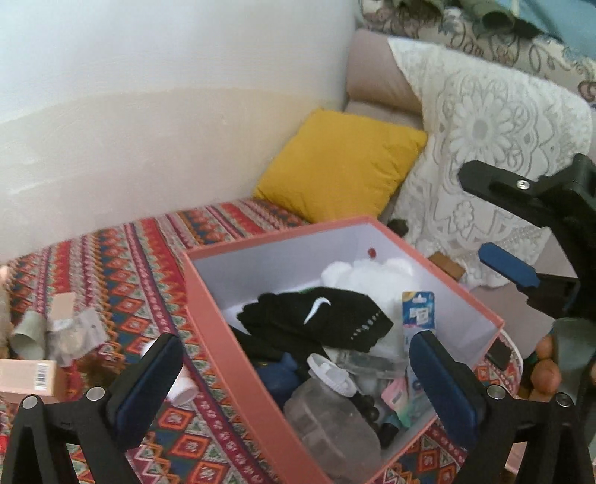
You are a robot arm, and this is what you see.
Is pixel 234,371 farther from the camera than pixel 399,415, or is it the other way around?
Of pixel 234,371 and pixel 399,415, the one farther from the camera is pixel 399,415.

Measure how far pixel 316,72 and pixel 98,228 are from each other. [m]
Pixel 98,228 lies at a distance from pixel 316,72 of about 0.715 meters.

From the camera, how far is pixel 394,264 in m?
From the lens, pixel 394,264 is about 0.437 meters away.

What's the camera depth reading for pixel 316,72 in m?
Relative to the camera, pixel 316,72 sits at a depth of 0.684 meters.

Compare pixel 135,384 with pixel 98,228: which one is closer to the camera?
Measured from the camera, the closer of pixel 135,384 and pixel 98,228 is pixel 135,384.

